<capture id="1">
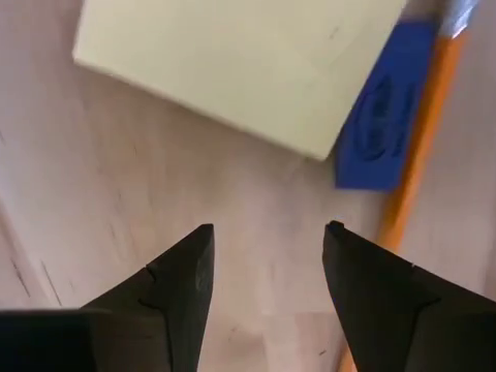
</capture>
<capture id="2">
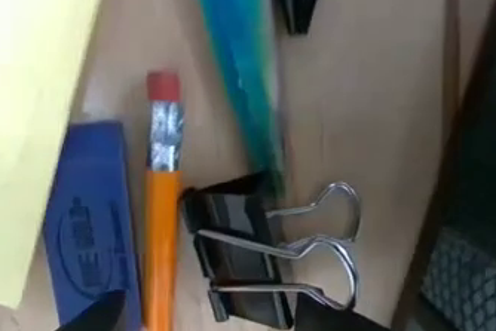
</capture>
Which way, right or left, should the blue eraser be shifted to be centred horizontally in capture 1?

left

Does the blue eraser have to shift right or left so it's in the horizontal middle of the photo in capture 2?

right

